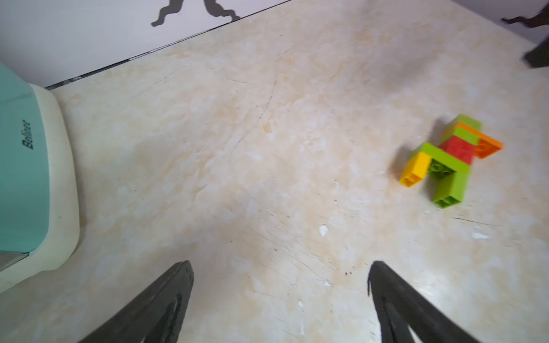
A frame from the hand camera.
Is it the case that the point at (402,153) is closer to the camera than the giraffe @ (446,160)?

no

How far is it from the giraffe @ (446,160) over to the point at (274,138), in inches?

9.3

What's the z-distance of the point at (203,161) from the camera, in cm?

28.3

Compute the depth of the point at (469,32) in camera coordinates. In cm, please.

45.5

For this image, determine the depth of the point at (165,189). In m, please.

0.261

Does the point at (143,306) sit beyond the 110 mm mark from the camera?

no

